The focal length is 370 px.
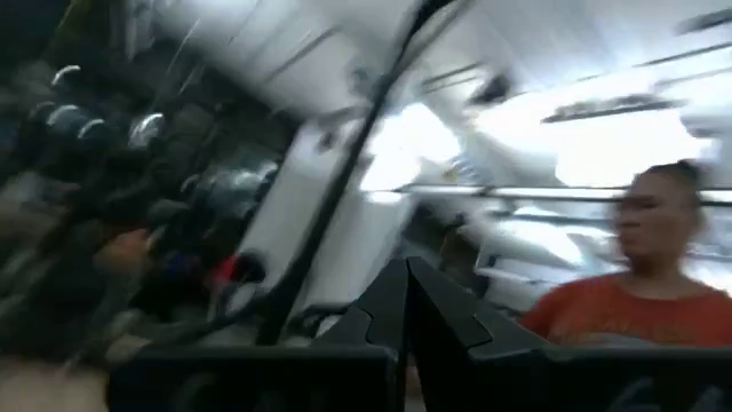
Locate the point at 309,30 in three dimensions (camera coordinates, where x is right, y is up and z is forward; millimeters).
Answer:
(-427, 1276, 2617)

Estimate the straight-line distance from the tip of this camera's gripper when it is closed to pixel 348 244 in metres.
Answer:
3.330

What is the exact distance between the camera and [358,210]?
11.449 ft

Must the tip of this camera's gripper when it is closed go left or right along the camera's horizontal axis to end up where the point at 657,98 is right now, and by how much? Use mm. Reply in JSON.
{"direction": "right", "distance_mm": 1487}

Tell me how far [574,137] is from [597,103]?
0.310 metres

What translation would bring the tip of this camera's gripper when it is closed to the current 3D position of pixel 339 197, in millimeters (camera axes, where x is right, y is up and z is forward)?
(-79, 48, 737)

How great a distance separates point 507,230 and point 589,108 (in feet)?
5.585

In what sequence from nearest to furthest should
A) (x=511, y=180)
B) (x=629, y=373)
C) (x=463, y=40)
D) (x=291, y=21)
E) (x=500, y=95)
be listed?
(x=629, y=373)
(x=463, y=40)
(x=500, y=95)
(x=291, y=21)
(x=511, y=180)

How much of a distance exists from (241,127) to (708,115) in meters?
3.359

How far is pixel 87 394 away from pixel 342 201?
56.6cm

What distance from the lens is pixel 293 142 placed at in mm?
3629

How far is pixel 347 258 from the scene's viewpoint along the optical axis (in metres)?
3.395

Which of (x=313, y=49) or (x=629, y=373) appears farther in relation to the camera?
(x=313, y=49)

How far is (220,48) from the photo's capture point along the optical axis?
3225 mm

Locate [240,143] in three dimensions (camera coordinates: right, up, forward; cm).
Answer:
(-120.9, 62.5, 347.4)

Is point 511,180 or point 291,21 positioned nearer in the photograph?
point 291,21

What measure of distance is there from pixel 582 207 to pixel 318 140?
8.030ft

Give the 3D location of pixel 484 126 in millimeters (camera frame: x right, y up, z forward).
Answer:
(834, 607, 2685)

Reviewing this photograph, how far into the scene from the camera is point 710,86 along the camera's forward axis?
1.736 m

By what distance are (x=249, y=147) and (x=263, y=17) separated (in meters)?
1.194

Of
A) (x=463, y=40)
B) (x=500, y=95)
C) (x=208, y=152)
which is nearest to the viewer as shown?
(x=463, y=40)

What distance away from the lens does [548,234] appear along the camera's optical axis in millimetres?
3417

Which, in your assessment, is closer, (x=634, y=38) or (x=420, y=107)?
(x=634, y=38)

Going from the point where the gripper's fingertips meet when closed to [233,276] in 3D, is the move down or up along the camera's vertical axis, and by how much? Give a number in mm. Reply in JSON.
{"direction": "down", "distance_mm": 510}

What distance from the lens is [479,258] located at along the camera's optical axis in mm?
4133

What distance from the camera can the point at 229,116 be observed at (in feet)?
11.339

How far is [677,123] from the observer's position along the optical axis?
1.970 metres
